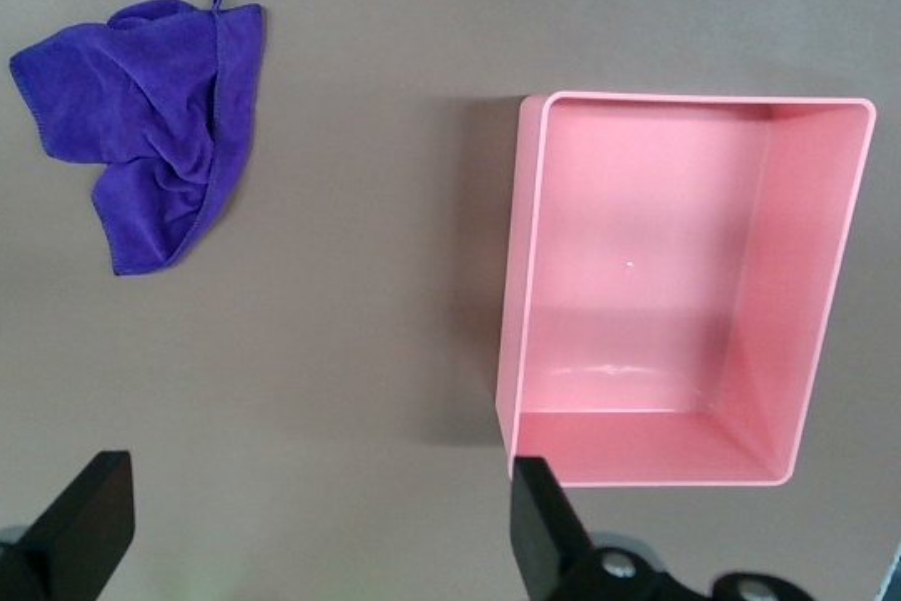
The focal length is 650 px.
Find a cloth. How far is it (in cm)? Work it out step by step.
Position in the image: (151, 131)
Opposite edges: (121, 8), (215, 220)
Span in the image = √((215 − 121)² + (220 − 8)²) = 232 px
Real span ≈ 18.7 cm
Distance from the camera = focal length × real span / span in the image = 650 × 18.7 / 232 = 52.4 cm
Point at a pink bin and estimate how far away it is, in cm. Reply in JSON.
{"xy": [526, 264], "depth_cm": 51.2}
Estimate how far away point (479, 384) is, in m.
0.620
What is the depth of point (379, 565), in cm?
67.7
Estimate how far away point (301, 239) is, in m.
0.577
